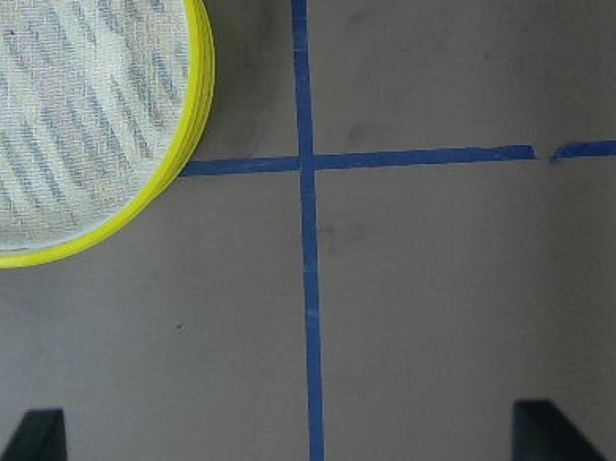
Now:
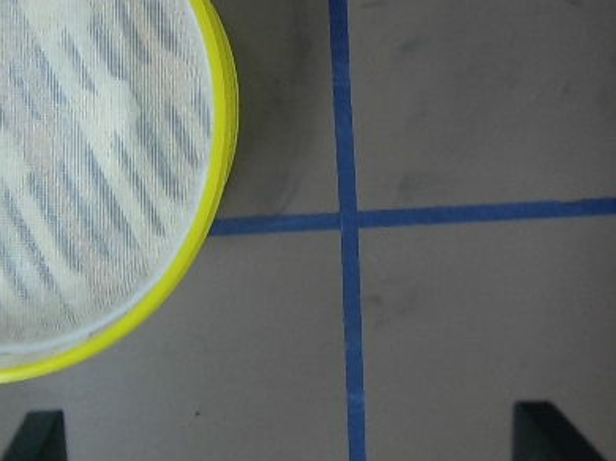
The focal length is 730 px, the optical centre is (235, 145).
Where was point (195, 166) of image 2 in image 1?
[175, 102]
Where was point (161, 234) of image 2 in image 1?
[148, 157]
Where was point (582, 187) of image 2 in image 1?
[500, 136]
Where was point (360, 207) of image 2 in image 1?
[316, 152]
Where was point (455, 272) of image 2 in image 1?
[395, 207]
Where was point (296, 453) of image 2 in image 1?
[262, 362]
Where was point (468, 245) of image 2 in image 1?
[406, 184]
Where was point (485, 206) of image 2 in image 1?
[420, 151]
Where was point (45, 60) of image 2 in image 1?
[56, 18]
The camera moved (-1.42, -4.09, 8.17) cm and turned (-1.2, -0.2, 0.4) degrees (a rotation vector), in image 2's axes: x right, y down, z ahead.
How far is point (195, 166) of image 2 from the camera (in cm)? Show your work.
Same point in image 1: (175, 102)
Lens distortion: small
Without the rotation = (175, 102) rotated by (1.2, 0.2, -0.4) degrees = (177, 87)
Disparity in y = 87 - 166 = -79 px
Pixels from centre = 87 - 145 = -58 px
Depth = (focal length × move down - pixels from centre × move ahead) / disparity = (730 × (-4.09) - (-58) × 8.17) / (-79) = (-2985.7 - (-473.86)) / (-79) = -2511.84 / (-79) = 31.8 cm
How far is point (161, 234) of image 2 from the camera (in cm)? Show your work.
Same point in image 1: (148, 157)
Lens distortion: small
Without the rotation = (148, 157) rotated by (1.2, 0.2, -0.4) degrees = (151, 142)
Disparity in y = 142 - 234 = -92 px
Pixels from centre = 142 - 145 = -3 px
Depth = (focal length × move down - pixels from centre × move ahead) / disparity = (730 × (-4.09) - (-3) × 8.17) / (-92) = (-2985.7 - (-24.51)) / (-92) = -2961.19 / (-92) = 32.2 cm
